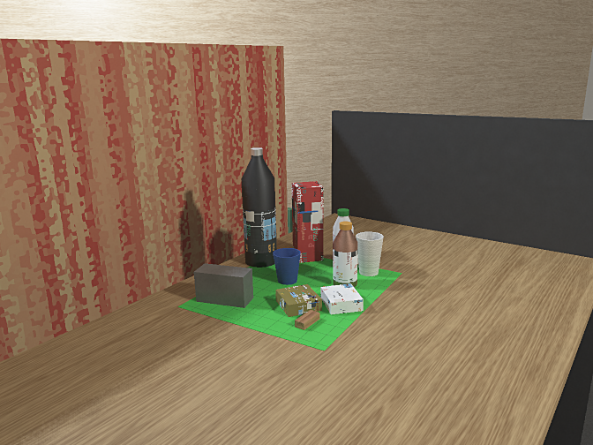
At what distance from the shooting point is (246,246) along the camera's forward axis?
4.447 feet

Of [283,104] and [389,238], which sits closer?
[389,238]

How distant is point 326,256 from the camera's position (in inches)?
56.16

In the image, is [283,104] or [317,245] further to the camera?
[283,104]

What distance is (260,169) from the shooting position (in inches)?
50.89

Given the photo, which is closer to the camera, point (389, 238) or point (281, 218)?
point (389, 238)

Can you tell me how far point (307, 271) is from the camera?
1.321 meters

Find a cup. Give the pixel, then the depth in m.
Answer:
[369, 252], 1.259 m

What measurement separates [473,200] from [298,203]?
1.852ft

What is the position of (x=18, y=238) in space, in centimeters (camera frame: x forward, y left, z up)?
(115.1, 63.7, -3.7)

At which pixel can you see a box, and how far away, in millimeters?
(308,221), 1349 millimeters

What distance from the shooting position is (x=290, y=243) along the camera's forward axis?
153.8 cm

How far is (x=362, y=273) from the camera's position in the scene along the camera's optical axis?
1.291 meters

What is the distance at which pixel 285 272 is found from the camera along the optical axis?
1227 mm

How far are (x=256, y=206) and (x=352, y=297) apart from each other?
363 mm

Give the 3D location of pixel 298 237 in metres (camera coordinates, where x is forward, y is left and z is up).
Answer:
(1.357, -0.006, -0.041)

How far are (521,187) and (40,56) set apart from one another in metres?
1.279

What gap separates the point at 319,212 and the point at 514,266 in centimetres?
53.2

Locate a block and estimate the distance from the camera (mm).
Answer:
(223, 285), 1126 mm

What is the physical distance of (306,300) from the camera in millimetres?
1092
